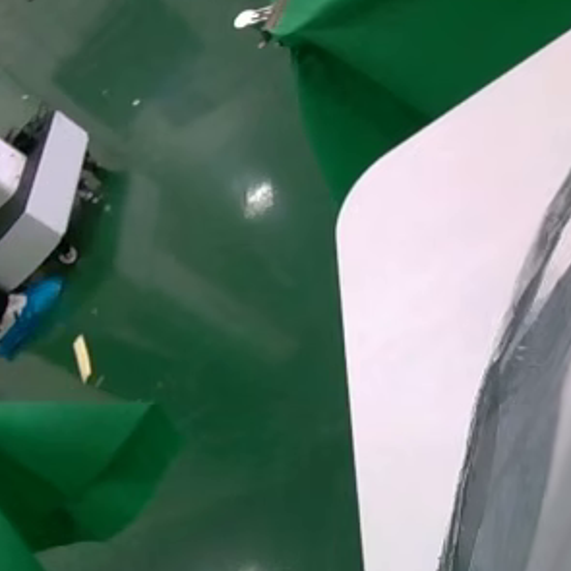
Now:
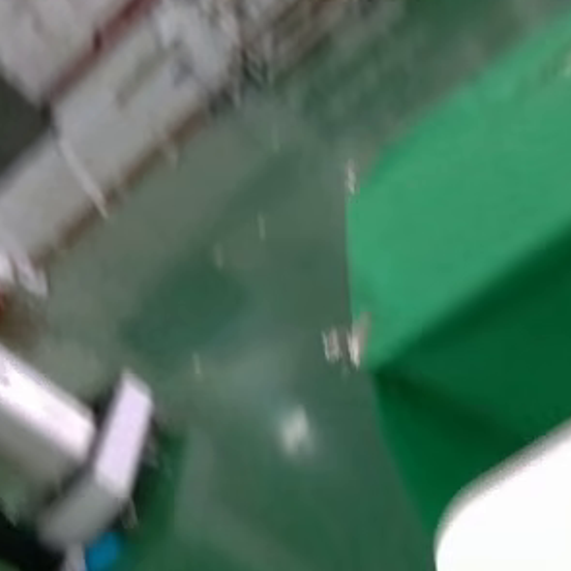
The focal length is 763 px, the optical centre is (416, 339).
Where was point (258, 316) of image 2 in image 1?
[202, 50]
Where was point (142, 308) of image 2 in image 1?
[77, 42]
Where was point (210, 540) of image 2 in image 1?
[152, 281]
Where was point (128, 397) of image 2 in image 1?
[61, 133]
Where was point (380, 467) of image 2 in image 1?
[326, 207]
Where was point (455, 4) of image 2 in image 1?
out of view
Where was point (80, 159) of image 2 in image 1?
out of view
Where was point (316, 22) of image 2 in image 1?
out of view
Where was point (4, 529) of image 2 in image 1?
out of view
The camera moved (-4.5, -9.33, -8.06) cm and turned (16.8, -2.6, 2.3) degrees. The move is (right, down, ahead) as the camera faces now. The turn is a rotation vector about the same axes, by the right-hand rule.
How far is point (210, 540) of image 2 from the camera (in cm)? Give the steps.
Same point in image 1: (152, 281)
Lens distortion: small
Corrected for the turn = (152, 281) rotated by (-16.8, 2.6, -2.3) degrees = (187, 517)
Shift in x = 187 - 210 = -23 px
Pixels from centre = 187 - 416 = -229 px
Depth = (focal length * move right - pixels from centre * move ahead) / shift = (763 * (-4.5) - (-229) * (-8.06)) / (-23) = (-3433.5 - 1845.74) / (-23) = -5279.24 / (-23) = 229.5 cm
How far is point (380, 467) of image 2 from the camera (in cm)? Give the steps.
Same point in image 1: (326, 207)
Lens distortion: small
Corrected for the turn = (326, 207) rotated by (-16.8, 2.6, -2.3) degrees = (361, 436)
Shift in y = 436 - 467 = -31 px
Pixels from centre = 436 - 339 = 97 px
Depth = (focal length * move down - pixels from centre * move ahead) / shift = (763 * (-9.33) - 97 * (-8.06)) / (-31) = (-7118.79 - (-781.82)) / (-31) = -6336.97 / (-31) = 204.4 cm
